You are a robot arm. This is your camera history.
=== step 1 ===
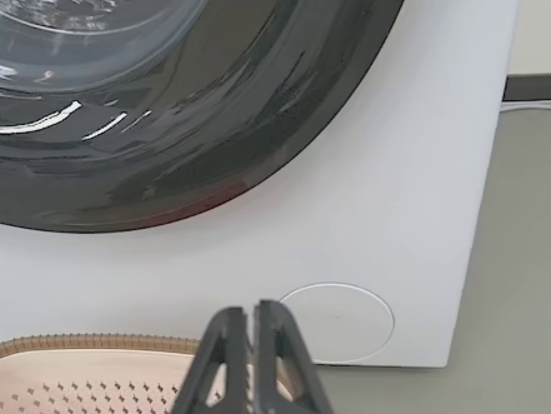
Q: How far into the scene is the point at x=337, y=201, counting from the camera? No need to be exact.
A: about 0.51 meters
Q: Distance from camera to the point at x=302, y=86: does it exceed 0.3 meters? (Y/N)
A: Y
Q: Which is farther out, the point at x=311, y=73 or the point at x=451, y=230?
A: the point at x=451, y=230
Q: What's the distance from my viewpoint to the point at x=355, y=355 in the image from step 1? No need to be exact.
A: about 0.63 meters
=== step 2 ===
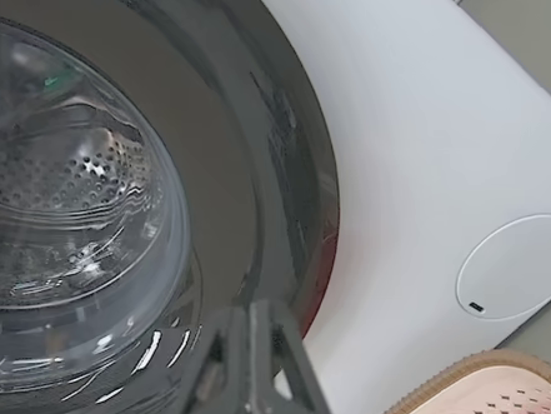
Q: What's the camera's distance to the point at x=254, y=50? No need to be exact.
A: about 0.38 meters
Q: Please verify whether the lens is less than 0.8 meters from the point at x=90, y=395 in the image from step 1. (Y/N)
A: Y
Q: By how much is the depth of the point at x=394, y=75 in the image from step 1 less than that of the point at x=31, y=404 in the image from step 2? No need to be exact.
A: 0.10 meters
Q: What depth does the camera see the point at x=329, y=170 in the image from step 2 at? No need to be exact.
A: about 0.43 meters
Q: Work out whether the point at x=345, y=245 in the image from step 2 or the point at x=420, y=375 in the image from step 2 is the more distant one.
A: the point at x=420, y=375 in the image from step 2
